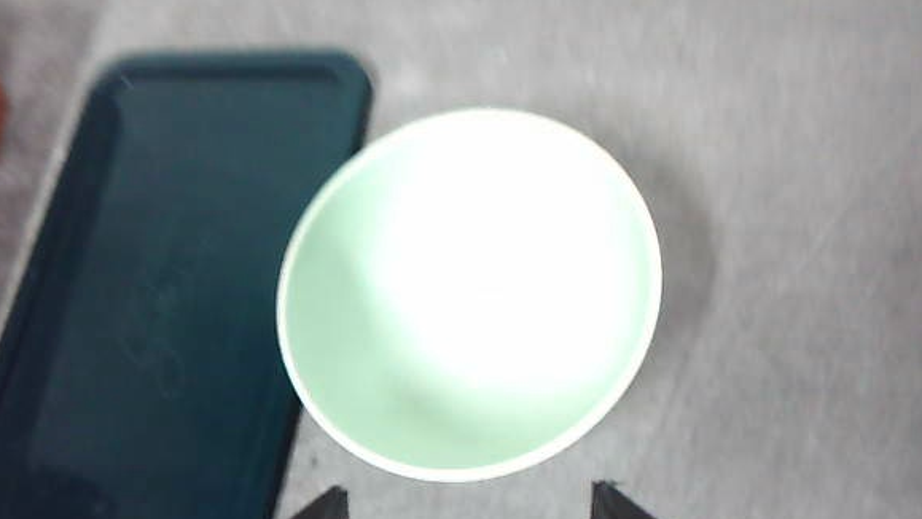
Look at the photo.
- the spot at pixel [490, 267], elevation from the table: 0.0cm
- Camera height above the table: 27.9cm
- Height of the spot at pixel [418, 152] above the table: 4.1cm
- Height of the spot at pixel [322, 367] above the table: 3.8cm
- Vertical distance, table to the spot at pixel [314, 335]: 4.0cm
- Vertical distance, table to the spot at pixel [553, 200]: 2.0cm
